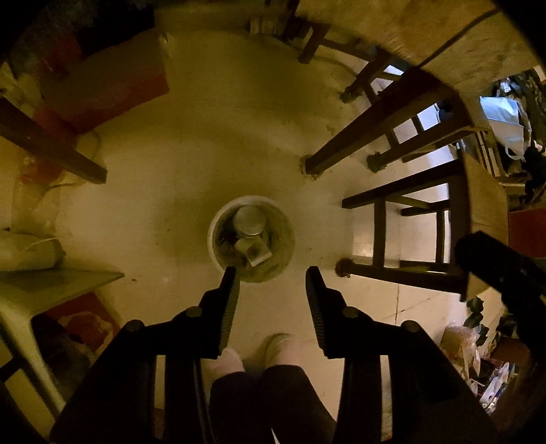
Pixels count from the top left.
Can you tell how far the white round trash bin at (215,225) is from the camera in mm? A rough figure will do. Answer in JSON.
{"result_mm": 377}
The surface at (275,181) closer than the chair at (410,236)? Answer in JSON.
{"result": true}
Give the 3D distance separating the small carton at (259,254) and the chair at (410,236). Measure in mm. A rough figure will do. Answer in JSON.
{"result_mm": 621}
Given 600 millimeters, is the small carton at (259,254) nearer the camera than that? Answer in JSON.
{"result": true}
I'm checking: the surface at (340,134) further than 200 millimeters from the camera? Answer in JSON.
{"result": true}
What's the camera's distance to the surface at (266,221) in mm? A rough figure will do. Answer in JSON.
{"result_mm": 461}
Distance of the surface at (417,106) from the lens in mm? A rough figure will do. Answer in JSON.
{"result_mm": 228}
